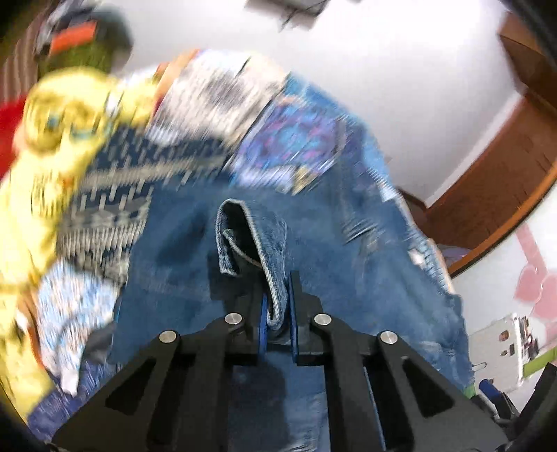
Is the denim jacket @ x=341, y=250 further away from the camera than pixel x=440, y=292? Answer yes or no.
no
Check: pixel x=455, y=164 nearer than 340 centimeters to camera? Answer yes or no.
yes
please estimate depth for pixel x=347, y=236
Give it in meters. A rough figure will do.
Roughly 0.25 meters from the viewpoint.
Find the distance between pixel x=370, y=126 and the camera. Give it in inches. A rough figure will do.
Estimated at 55 inches.
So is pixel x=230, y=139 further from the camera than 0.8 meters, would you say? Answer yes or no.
no
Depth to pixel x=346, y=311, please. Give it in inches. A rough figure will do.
8 inches from the camera.
